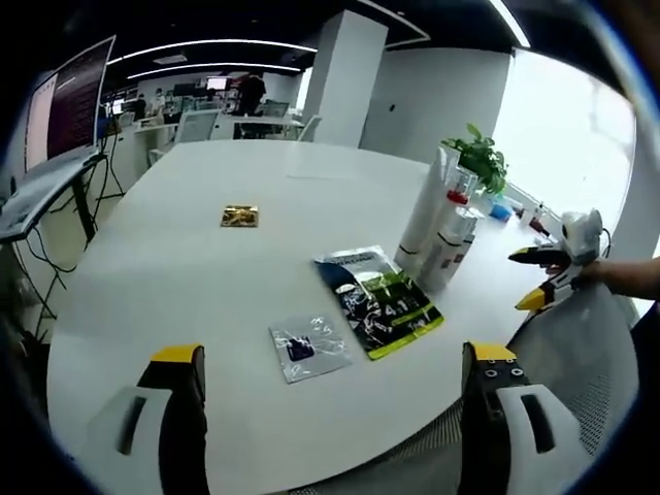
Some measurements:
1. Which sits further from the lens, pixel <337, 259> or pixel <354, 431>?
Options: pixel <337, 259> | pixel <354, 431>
pixel <337, 259>
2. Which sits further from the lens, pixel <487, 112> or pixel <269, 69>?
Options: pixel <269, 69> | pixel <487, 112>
pixel <269, 69>
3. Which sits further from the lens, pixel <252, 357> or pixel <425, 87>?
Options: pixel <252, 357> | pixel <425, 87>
pixel <425, 87>
